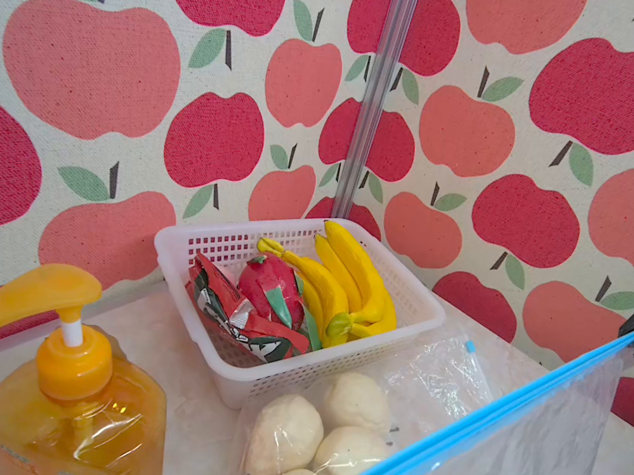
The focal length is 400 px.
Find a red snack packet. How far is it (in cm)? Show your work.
Location: (271, 341)
Edge pixels: (190, 278), (288, 357)
Apparent size = √((288 - 190)² + (357 - 278)²) = 126 px
Physical size ≈ 12.3 cm
Distance from the camera = focal length × physical size / apparent size = 400 × 12.3 / 126 = 39.0 cm
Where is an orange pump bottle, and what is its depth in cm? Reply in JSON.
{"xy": [73, 418], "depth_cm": 21.6}
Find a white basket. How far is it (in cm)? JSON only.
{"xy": [228, 242], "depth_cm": 59.1}
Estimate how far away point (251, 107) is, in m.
0.623
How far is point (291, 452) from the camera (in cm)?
38.9
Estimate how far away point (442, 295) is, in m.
0.883
